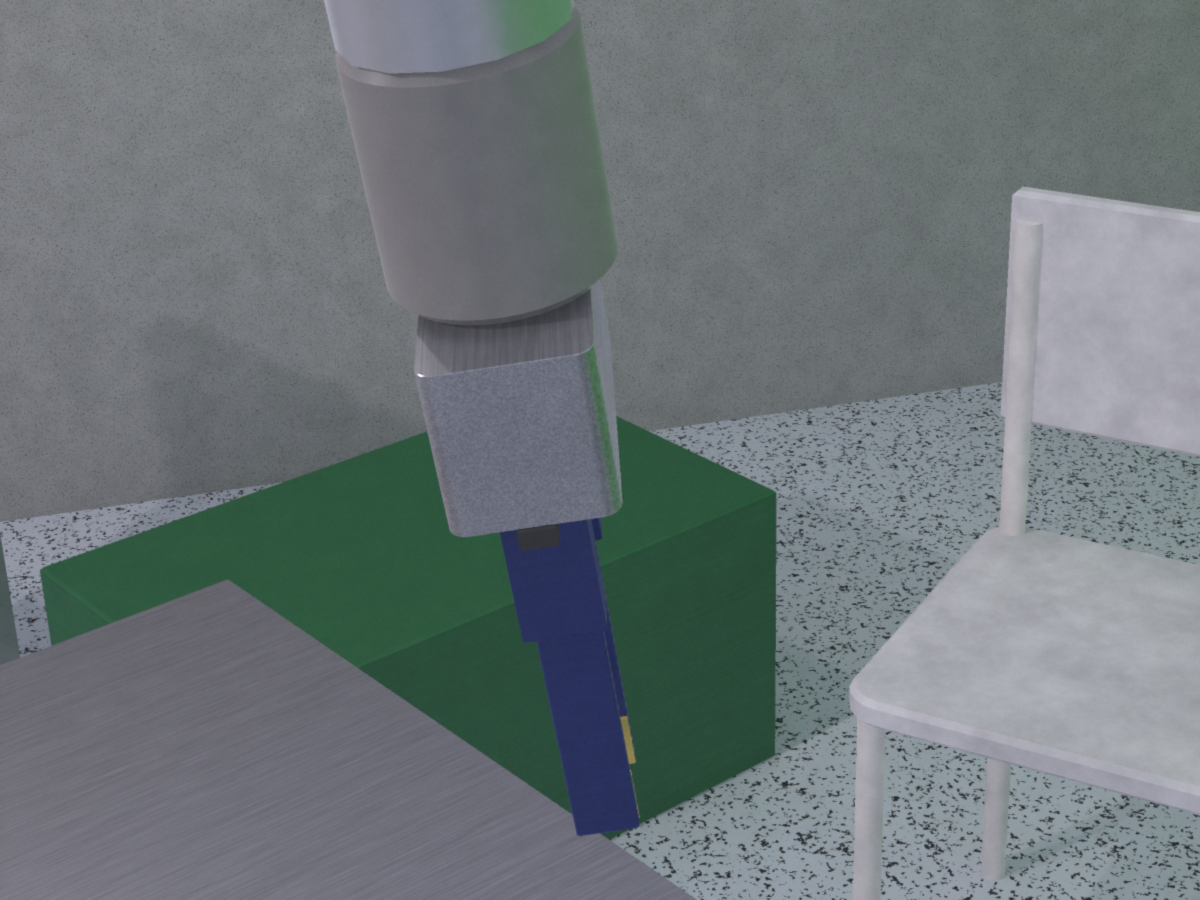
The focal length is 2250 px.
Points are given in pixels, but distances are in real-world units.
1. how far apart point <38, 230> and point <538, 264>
approximately 3.02 m
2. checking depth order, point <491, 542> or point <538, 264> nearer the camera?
point <538, 264>
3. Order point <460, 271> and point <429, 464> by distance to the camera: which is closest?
point <460, 271>
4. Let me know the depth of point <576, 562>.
approximately 0.57 m
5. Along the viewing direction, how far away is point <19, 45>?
approximately 3.29 m
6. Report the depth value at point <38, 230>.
approximately 3.41 m
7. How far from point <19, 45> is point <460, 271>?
approximately 2.94 m
